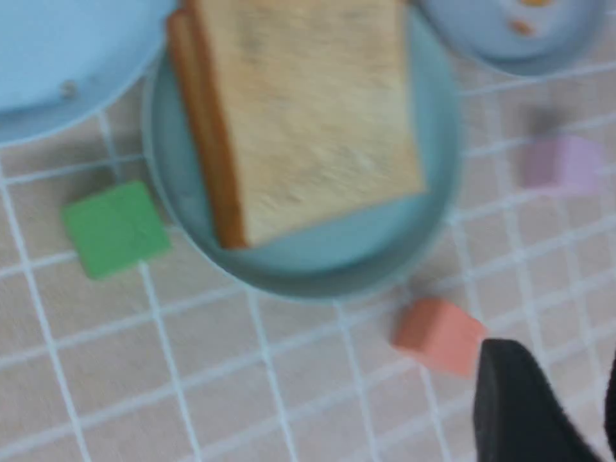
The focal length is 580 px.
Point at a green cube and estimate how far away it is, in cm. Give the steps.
Position in the image: (114, 225)
Edges: (100, 193), (130, 265)
Size in the image = sqrt((130 - 100)^2 + (265 - 193)^2) = 78 px
Real size ≈ 3.3 cm
Distance = focal length * real size / size in the image = 580 * 3.3 / 78 = 24.5 cm
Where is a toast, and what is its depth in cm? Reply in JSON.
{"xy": [291, 65], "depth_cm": 25.8}
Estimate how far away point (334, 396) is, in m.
0.330
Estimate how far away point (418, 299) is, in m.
0.358
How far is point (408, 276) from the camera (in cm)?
35.5
